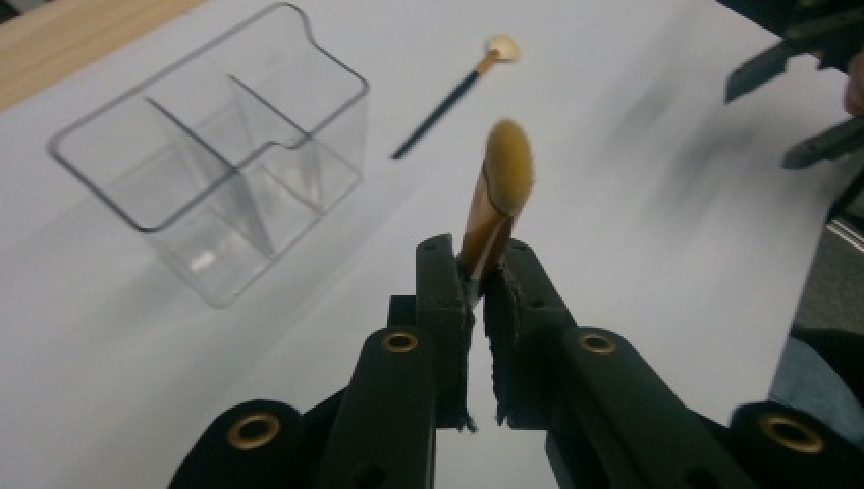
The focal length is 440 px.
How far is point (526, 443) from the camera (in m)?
0.253
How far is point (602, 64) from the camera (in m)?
0.393
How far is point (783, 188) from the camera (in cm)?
36.7
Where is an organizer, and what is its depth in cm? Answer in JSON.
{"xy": [217, 155], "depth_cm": 18.5}
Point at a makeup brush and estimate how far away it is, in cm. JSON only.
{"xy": [477, 257], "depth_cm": 8.9}
